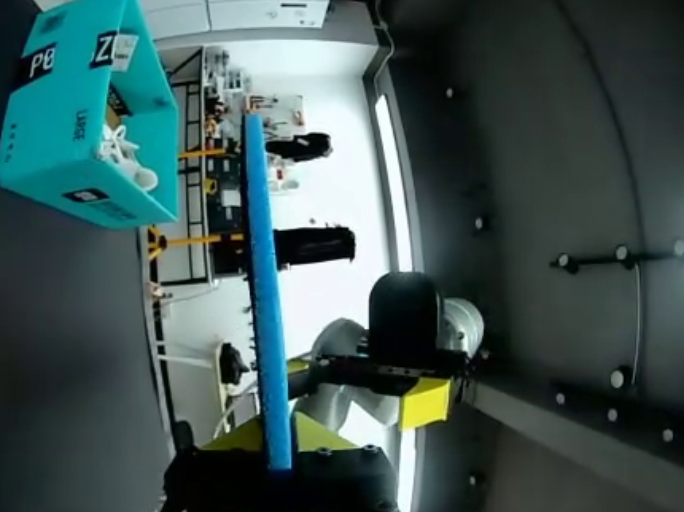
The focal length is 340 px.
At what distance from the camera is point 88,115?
256 millimetres

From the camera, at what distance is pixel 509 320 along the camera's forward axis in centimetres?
284.0

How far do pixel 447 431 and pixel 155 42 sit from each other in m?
5.020

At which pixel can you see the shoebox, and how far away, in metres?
[80, 112], 0.254 metres

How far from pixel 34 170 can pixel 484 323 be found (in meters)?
3.537

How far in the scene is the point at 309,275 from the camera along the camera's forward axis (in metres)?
3.252

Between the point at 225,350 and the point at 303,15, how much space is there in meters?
3.230

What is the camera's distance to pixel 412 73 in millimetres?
3427

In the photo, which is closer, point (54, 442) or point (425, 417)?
point (425, 417)

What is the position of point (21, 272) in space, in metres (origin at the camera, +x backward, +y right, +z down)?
(-0.277, -0.396, 0.010)

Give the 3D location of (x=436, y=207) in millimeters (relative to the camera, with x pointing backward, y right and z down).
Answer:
(-3345, 980, -503)

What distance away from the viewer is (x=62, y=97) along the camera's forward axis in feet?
0.812

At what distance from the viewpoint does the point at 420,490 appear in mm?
3035

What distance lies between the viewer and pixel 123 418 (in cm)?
52.5

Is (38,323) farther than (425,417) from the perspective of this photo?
Yes

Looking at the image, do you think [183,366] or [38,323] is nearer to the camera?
[38,323]

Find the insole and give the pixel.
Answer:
[261,247]

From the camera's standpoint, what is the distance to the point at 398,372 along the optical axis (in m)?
0.265

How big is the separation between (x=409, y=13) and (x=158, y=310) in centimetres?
400.4
